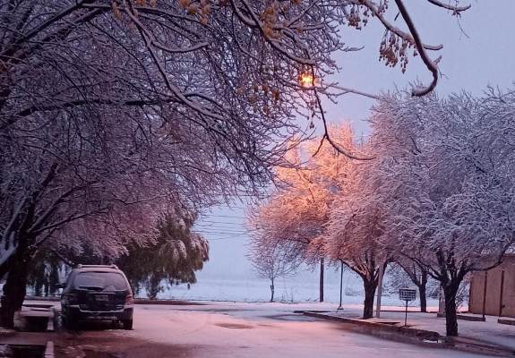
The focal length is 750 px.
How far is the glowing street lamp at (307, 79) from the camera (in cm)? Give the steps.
Opposite edges: (298, 80), (315, 80)
Physical size ~ 16.7 cm
Size in the image = 315 - 298 = 17 px
Depth = focal length * physical size / size in the image = 750 * 16.7 / 17 = 736.8 cm
